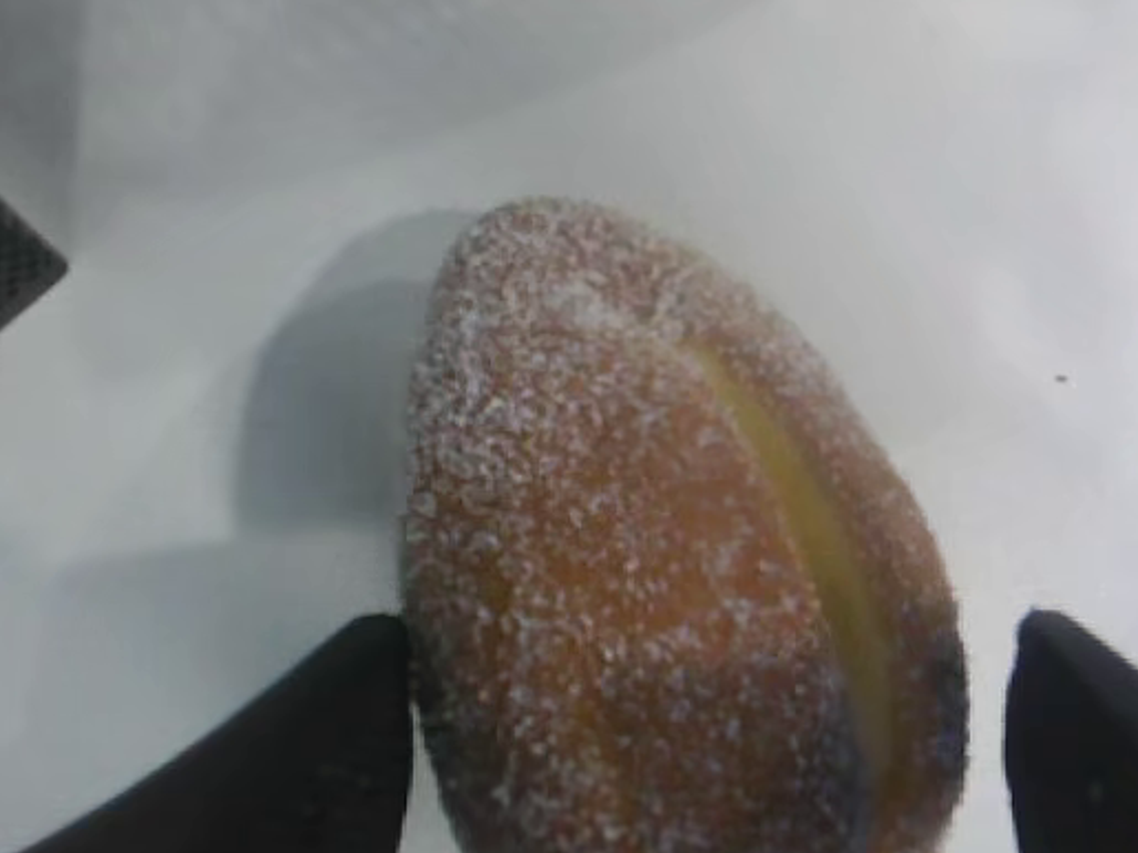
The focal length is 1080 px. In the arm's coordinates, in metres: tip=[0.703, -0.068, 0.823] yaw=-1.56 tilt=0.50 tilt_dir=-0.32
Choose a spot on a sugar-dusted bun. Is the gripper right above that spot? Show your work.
Sugar-dusted bun: pixel (670, 617)
Going straight down, the gripper lands at: (711, 690)
Error right in the image ~ -0.008 m
Error up in the image ~ 0.010 m
Image right, in the arm's axes = (cos(yaw), sin(yaw)) = (cos(-1.56), sin(-1.56)) = (0.011, -1.000)
Image up, in the arm's axes = (-sin(yaw), cos(yaw)) = (1.000, 0.011)
Move = error right * image right + error up * image up = -0.008 * (0.011, -1.000) + 0.010 * (1.000, 0.011) = (0.010, 0.008) m
Target = tip + move = (0.703, -0.068) + (0.010, 0.008) = (0.713, -0.060) m
Length of the move = sqrt(0.010**2 + 0.008**2) = 0.013 m
Lined up (within 0.02 m)? 0.013 < 0.02, so yes
